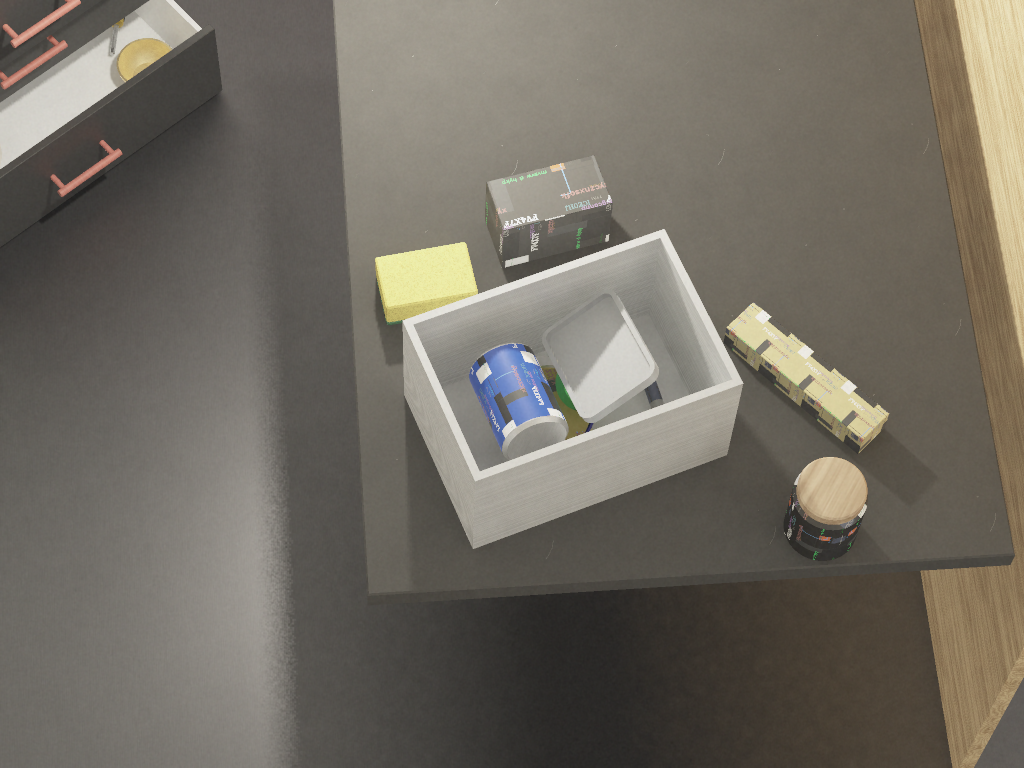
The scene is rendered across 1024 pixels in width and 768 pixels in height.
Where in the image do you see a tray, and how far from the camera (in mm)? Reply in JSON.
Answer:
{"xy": [600, 356], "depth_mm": 2772}

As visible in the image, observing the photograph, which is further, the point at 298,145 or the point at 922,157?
the point at 298,145

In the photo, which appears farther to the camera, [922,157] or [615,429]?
[922,157]

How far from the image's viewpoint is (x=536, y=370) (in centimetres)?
275.1

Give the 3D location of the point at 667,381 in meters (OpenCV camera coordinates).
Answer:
(0.172, -0.003, 2.906)

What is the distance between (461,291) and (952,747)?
40.15 inches

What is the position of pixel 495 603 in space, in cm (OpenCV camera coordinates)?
(-2.2, 29.7, 355.3)

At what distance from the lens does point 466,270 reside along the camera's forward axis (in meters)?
2.921

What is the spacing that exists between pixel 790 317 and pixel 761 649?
725 mm

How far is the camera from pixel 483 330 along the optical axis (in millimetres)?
2817

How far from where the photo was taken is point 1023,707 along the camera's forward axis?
3.504m

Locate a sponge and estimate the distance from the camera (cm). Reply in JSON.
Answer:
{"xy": [423, 280], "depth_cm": 291.4}

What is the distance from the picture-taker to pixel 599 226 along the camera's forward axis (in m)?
2.953

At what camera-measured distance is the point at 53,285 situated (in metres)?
3.761

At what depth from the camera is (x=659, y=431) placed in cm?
273.9

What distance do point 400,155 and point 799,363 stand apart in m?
0.529

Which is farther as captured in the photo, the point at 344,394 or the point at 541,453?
the point at 344,394

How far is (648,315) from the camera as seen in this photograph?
294.4 cm

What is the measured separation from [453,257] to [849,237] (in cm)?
45.7
